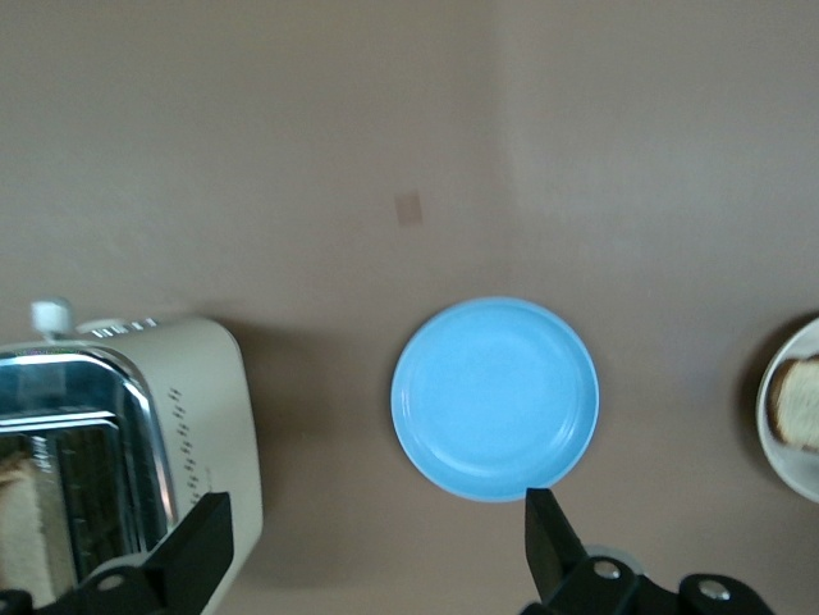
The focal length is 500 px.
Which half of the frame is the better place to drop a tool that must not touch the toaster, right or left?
right

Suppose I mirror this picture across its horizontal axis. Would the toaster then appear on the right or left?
left

